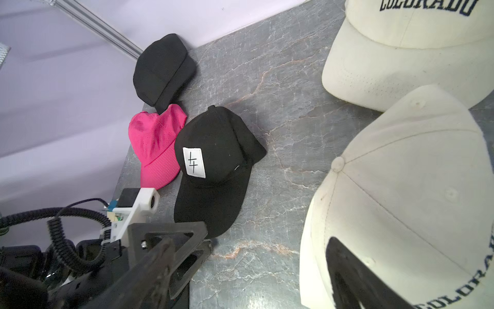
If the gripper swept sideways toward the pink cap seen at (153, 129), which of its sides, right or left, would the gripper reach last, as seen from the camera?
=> left
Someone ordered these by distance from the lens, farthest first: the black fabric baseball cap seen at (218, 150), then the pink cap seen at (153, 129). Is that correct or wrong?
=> wrong
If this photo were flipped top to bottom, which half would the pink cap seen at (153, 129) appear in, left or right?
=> left
